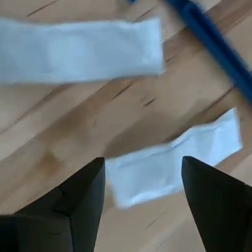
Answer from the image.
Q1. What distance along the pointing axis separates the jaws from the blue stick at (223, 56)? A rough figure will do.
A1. 3 centimeters.

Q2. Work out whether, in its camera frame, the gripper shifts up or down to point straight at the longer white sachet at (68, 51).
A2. Up.

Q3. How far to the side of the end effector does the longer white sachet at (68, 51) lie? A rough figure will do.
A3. Left: 4 centimeters.

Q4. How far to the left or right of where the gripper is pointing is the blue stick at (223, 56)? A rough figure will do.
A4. Right: 4 centimeters.

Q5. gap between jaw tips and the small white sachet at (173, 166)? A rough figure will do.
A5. 2 centimeters.

